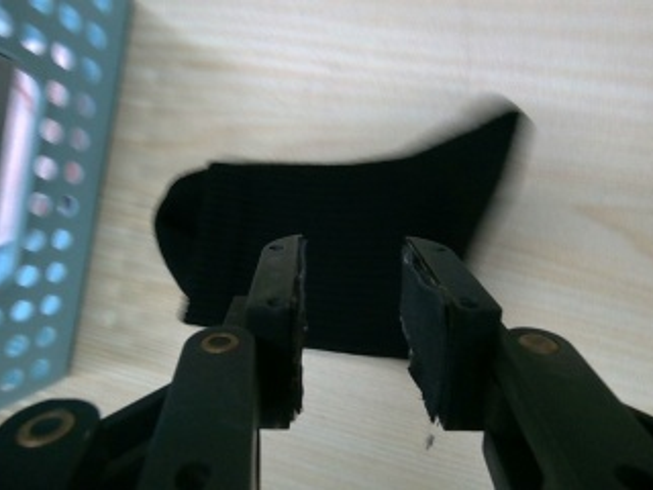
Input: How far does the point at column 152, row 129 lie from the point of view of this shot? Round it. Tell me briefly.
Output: It's about 21 centimetres away.
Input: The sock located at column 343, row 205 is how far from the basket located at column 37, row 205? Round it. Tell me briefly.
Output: It comes to 13 centimetres.
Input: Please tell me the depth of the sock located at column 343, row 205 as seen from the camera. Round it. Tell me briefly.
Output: Close to 19 centimetres.
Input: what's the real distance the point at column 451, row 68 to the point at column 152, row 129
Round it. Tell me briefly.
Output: I get 14 centimetres.
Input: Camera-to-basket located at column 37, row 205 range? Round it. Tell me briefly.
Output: I'd estimate 18 centimetres.
